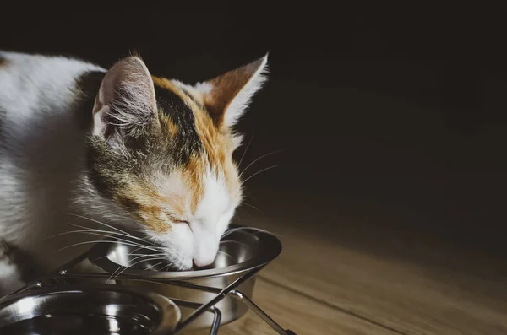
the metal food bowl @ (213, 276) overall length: 13.3 cm
